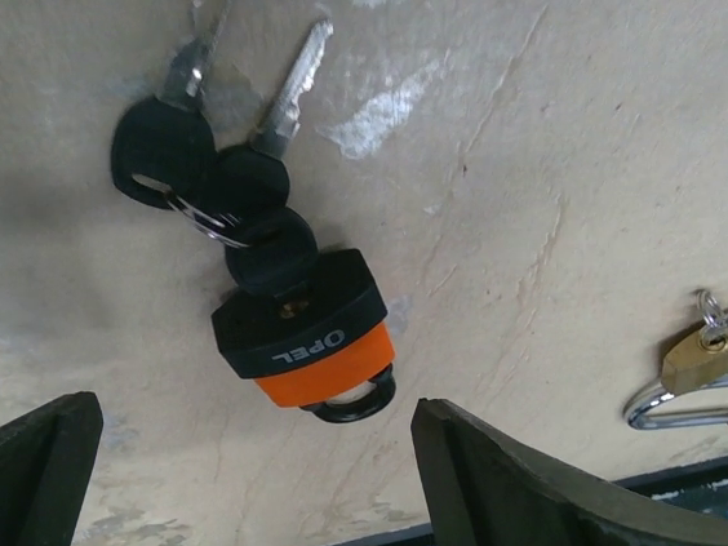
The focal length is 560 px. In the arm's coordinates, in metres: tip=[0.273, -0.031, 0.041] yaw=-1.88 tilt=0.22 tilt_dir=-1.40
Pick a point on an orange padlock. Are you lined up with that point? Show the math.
Orange padlock: at (306, 338)
Where the gripper would land: (249, 373)
Error right in the image ≈ 0.015 m
Error up in the image ≈ 0.014 m
Image right, in the arm's axes = (cos(yaw), sin(yaw)) = (cos(-1.88), sin(-1.88)) = (-0.304, -0.953)
Image up, in the arm's axes = (-sin(yaw), cos(yaw)) = (0.953, -0.304)
Move = error right × image right + error up × image up = 0.015 × (-0.304, -0.953) + 0.014 × (0.953, -0.304) = (0.009, -0.019) m
Goal = tip + move = (0.273, -0.031) + (0.009, -0.019) = (0.282, -0.050) m
Length of the move = √(0.009² + (-0.019)²) = 0.021 m
Lined up (within 0.02 m)? 0.021 ≥ 0.02, so no
